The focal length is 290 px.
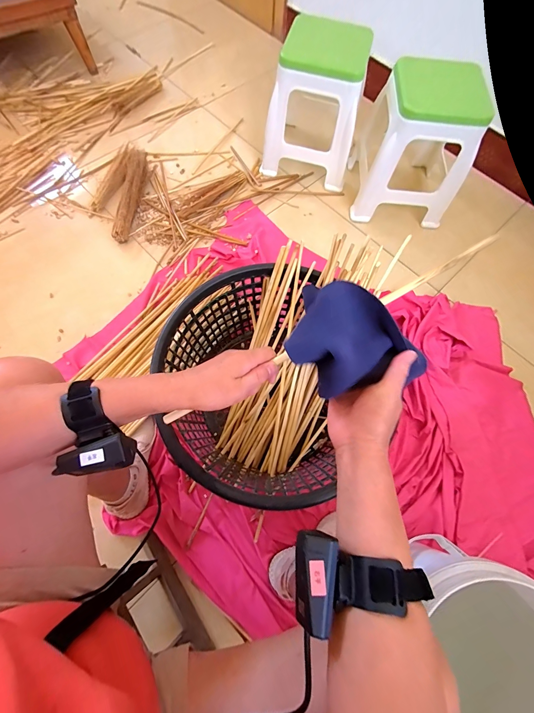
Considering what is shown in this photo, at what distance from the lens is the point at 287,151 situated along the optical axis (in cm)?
98.2

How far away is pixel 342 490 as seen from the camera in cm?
28.4

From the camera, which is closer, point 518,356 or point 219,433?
point 219,433

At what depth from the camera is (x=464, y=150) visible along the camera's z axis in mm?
802

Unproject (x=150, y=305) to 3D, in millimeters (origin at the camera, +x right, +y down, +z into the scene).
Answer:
(-338, -149, 848)

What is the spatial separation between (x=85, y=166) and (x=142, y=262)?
46.6cm

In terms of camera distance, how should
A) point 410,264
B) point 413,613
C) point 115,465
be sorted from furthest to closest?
1. point 410,264
2. point 115,465
3. point 413,613

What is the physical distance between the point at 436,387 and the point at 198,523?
69.9 cm

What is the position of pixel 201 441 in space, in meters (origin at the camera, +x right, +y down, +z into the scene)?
(-0.144, 0.188, 0.650)

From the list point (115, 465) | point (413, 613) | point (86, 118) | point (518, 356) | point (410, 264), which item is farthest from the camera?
point (86, 118)

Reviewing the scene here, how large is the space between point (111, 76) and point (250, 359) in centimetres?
174.7

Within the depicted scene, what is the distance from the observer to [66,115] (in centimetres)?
113.8

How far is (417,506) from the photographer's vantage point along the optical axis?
690 millimetres

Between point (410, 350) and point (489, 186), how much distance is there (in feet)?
3.869

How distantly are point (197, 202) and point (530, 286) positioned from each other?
113.9cm

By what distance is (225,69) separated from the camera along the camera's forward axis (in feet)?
4.097

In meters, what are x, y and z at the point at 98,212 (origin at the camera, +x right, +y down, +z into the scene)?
(-0.562, -0.479, 0.978)

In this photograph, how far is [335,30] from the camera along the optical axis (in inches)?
31.77

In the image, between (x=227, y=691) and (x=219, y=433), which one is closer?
(x=227, y=691)

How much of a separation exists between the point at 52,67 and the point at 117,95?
390mm

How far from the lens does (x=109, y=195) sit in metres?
0.973

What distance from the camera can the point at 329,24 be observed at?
2.638 ft
